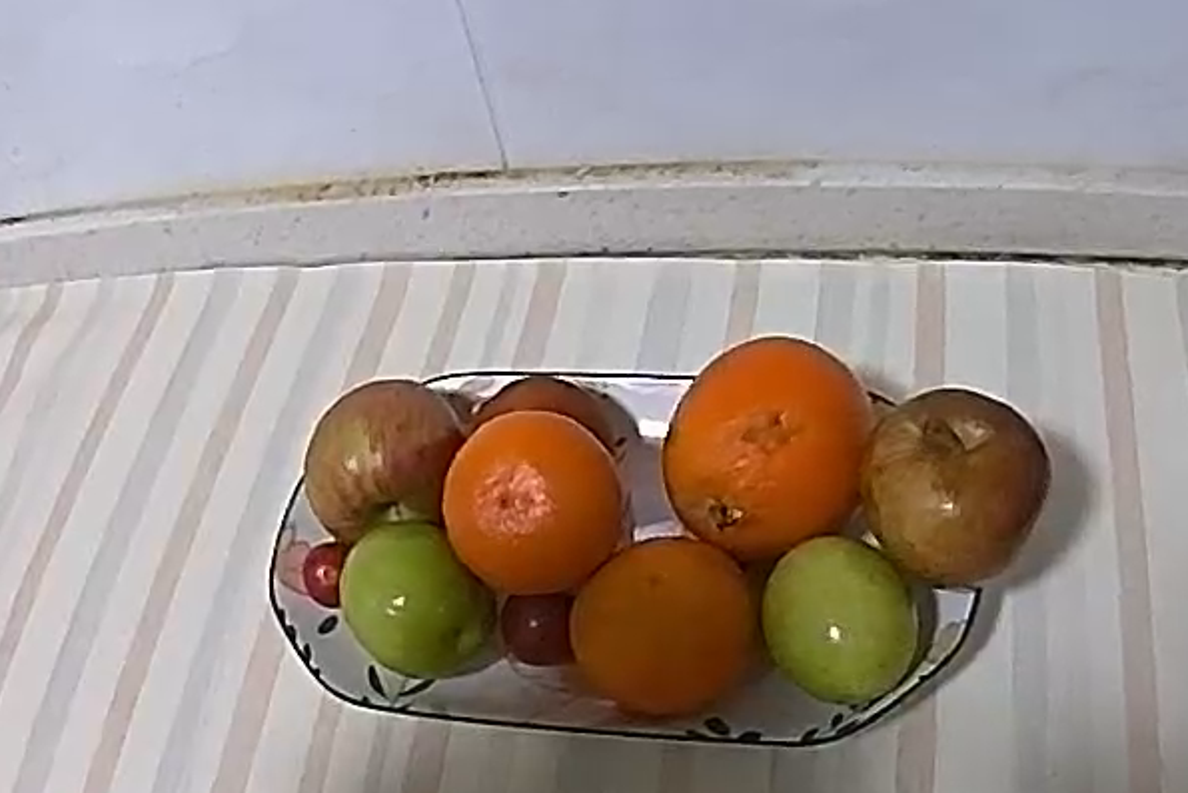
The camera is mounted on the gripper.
Scanning the photo from top to bottom, which of the brown fruit at (961, 478) or the green fruit at (839, 604) would you reach first?
=> the brown fruit
Sorting by position in the frame with the highest in the image listed first, which of the green fruit at (839, 604) or the brown fruit at (961, 478) comes first?
=> the brown fruit
If the brown fruit at (961, 478) is the target, which direction of camera turn would worsen the aim, left or right?
=> left
